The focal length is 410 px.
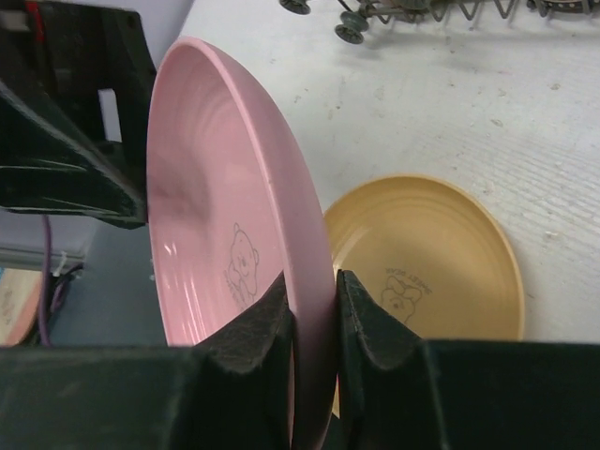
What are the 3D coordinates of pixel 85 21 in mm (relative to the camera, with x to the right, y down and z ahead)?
(-125, -119, 243)

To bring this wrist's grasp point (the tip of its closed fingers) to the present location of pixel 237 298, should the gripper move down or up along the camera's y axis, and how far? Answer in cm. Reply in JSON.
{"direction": "down", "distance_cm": 2.0}

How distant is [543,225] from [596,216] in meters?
0.032

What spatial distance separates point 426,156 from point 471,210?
77 millimetres

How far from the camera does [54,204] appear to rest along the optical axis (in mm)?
228

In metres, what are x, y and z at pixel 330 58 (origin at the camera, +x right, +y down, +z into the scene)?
(0.034, -0.182, 0.443)

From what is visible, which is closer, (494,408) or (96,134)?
(494,408)

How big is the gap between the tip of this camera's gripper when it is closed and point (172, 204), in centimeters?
13.8

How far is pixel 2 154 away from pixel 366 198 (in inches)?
9.76

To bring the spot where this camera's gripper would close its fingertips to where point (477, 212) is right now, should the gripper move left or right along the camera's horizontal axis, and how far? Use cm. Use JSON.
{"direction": "right", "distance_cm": 11.7}

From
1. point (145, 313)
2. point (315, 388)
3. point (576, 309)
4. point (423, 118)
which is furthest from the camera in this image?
point (145, 313)

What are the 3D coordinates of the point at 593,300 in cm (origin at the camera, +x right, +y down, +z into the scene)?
(18.2, 4.7, 23.9)

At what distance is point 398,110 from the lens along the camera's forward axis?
367mm

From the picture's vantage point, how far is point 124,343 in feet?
2.038

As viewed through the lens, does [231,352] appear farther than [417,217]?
No

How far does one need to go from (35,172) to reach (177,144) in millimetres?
75

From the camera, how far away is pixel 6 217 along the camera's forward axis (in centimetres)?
68.1

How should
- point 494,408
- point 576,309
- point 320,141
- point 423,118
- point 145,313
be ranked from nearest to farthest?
point 494,408 < point 576,309 < point 423,118 < point 320,141 < point 145,313

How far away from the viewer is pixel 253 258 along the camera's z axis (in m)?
0.189

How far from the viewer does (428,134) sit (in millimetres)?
342

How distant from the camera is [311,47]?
0.468 m

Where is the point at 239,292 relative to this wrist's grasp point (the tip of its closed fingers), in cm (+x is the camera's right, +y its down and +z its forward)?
(-3.7, 1.6, 5.8)

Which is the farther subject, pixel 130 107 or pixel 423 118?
pixel 423 118

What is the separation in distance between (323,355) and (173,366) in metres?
0.077

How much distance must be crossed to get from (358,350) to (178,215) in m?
0.200

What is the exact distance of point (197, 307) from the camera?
0.255 m

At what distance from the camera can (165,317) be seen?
26.5cm
